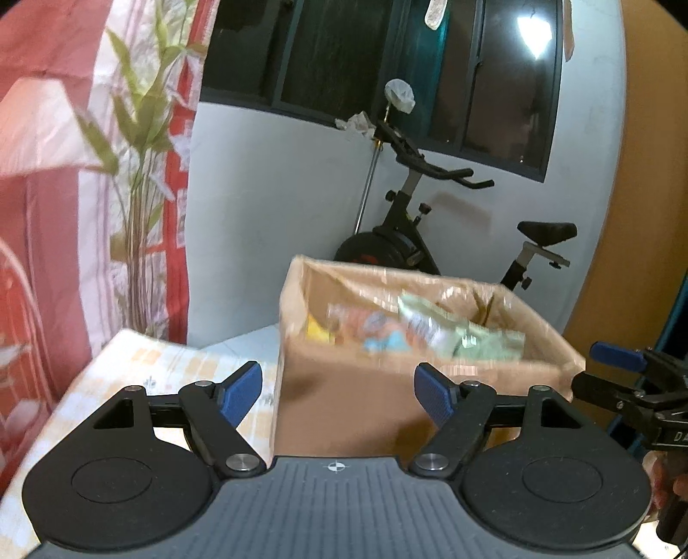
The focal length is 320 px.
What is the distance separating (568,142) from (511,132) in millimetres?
318

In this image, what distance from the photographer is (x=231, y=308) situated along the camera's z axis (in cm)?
134.2

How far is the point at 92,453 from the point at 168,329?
781 millimetres

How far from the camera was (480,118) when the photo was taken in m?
1.373

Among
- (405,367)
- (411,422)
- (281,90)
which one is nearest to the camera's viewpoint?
(405,367)

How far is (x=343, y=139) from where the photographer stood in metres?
1.473

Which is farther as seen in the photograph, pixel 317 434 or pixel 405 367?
pixel 317 434

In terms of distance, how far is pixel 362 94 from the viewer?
1.584 meters

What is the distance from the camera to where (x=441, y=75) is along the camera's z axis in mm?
1503

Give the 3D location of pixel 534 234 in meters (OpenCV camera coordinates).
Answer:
(0.723, -0.204, 1.001)

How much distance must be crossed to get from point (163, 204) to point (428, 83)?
1.693 m

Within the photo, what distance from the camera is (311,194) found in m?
1.446

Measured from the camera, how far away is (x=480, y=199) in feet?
4.470

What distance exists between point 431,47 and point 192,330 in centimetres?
205.2

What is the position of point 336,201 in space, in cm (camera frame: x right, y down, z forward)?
(0.1, -45.5, 159.6)

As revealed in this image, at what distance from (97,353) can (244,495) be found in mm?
596

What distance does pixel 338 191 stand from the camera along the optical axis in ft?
5.176

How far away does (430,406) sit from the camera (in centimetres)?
11.1

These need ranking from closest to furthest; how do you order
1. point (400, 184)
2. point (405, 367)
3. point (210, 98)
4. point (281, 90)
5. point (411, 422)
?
point (405, 367) < point (411, 422) < point (210, 98) < point (281, 90) < point (400, 184)

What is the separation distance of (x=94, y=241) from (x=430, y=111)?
1.797 meters

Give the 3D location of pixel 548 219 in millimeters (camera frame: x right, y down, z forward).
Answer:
(920, -312, 1154)

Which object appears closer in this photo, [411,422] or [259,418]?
[411,422]
